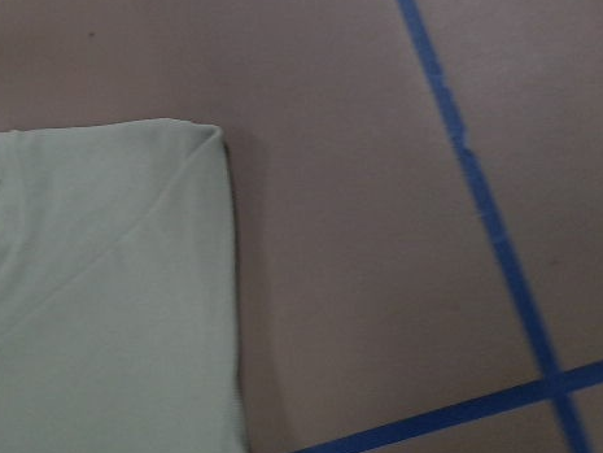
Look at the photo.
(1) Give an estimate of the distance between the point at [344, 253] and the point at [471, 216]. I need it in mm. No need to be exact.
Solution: 74 millimetres.
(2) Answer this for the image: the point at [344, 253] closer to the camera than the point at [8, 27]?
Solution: Yes.
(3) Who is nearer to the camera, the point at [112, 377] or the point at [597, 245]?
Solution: The point at [597, 245].
